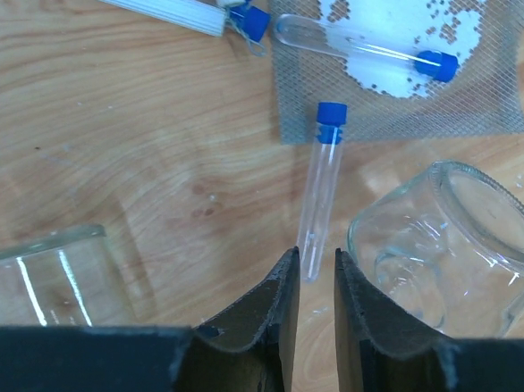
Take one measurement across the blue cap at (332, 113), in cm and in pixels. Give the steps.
Actual size ≈ 1.2 cm
Edges: (318, 112), (346, 115)
Apparent size = sqrt((346 - 318)^2 + (115 - 112)^2) = 28 px
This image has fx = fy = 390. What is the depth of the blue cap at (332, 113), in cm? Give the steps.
Depth = focal length * actual size / apparent size = 390 * 1.2 / 28 = 16.7 cm
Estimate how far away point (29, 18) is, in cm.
15.2
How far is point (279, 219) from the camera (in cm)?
18.6
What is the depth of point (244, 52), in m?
0.17
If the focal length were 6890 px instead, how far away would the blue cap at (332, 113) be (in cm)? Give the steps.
Depth = focal length * actual size / apparent size = 6890 * 1.2 / 28 = 295.3 cm
